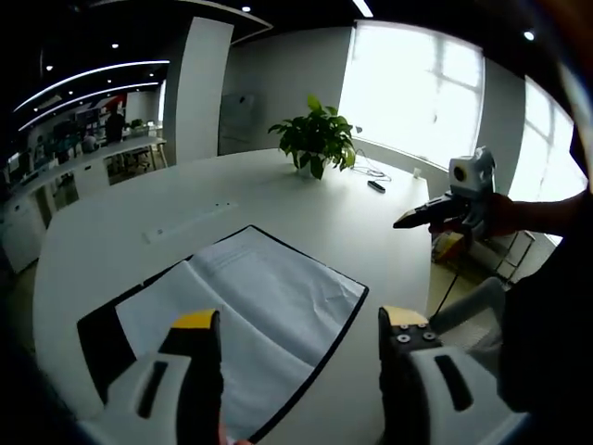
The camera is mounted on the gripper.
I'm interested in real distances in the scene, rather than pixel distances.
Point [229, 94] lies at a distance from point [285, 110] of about 135 cm.
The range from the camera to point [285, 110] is 251 cm.
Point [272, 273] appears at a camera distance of 34 cm.
